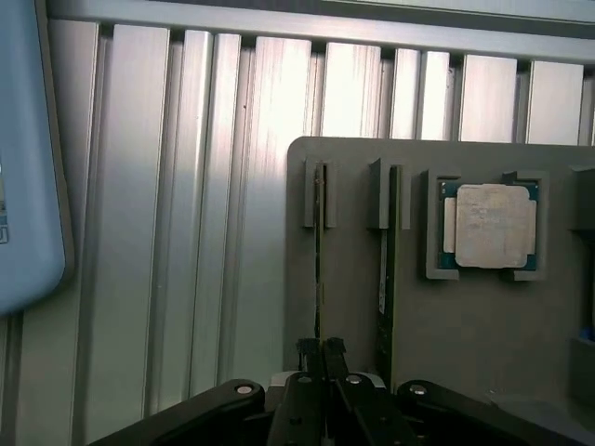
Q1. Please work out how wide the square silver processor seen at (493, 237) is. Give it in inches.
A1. 1.6 in

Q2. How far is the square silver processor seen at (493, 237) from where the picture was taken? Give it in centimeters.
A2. 18.8 cm

